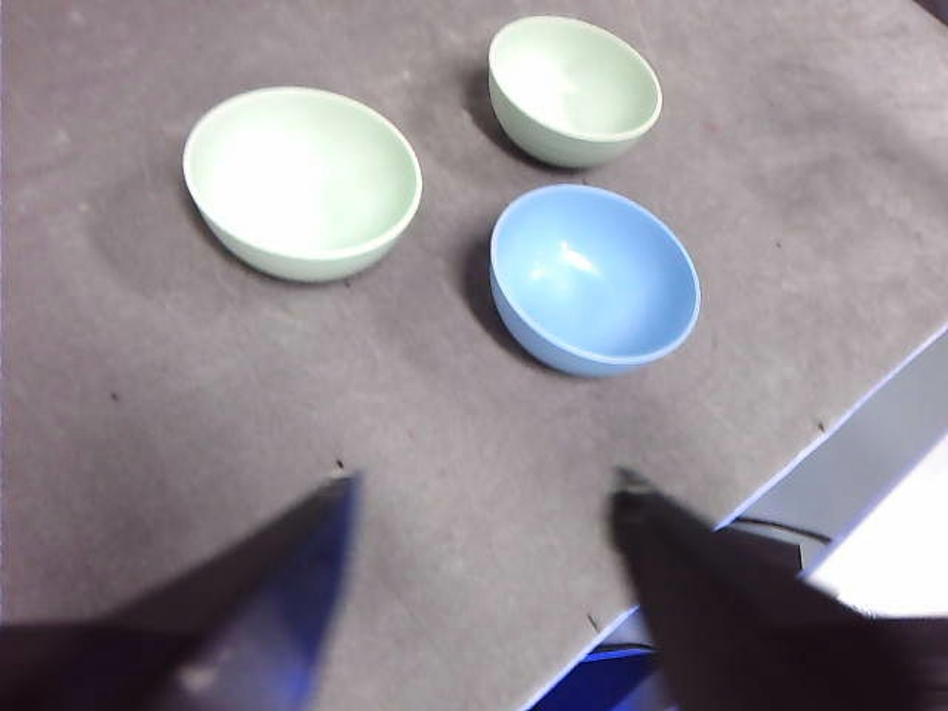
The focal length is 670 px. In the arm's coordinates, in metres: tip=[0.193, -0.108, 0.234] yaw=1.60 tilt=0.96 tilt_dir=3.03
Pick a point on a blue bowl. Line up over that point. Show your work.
Blue bowl: pixel (597, 277)
Spot straight below the gripper: (393, 680)
Error right in the image: about 0.124 m
Error up in the image: about 0.257 m
Image right, in the arm's axes = (cos(yaw), sin(yaw)) = (cos(1.60), sin(1.60)) = (-0.029, 1.000)
Image up, in the arm's axes = (-sin(yaw), cos(yaw)) = (-1.000, -0.029)
Move = error right * image right + error up * image up = 0.124 * (-0.029, 1.000) + 0.257 * (-1.000, -0.029) = (-0.261, 0.117) m
New position = tip + move = (0.193, -0.108) + (-0.261, 0.117) = (-0.068, 0.009) m
Length of the move = sqrt((-0.261)^2 + 0.117^2) = 0.286 m
Lined up before the move (within 0.02 m)? 0.286 >= 0.02, so no
